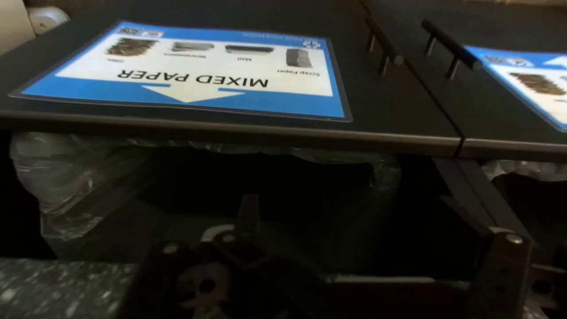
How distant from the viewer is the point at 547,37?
0.542m

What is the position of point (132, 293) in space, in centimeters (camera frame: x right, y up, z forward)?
(-4.1, -3.5, 8.7)

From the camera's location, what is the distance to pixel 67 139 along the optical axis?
313mm

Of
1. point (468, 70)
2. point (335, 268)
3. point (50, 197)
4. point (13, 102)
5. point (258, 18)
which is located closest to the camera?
point (13, 102)

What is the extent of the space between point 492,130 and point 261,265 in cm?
27.6

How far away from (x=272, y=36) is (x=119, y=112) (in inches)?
9.57

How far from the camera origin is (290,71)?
1.150 ft

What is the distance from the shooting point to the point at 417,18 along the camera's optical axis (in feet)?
1.898

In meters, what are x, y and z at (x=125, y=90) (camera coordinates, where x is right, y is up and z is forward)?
(-0.144, 0.064, 0.294)

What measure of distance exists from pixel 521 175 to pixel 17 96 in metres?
0.464

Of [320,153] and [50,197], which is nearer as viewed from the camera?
[320,153]

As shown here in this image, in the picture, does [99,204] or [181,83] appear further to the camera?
[99,204]

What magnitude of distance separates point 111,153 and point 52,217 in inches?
3.64

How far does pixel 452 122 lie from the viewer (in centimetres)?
29.2

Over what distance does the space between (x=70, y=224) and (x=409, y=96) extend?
40.2 centimetres

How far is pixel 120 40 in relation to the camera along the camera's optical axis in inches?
15.17

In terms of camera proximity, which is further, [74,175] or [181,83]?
[74,175]

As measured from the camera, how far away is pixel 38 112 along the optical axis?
25.9cm

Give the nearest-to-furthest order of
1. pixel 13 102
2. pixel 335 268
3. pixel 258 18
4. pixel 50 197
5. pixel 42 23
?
pixel 13 102 → pixel 50 197 → pixel 335 268 → pixel 258 18 → pixel 42 23

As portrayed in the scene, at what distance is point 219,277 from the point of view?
10.9cm

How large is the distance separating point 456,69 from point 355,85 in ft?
0.408

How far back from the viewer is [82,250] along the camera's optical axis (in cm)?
40.4

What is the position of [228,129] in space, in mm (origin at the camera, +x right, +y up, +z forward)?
(-46, 27, 267)
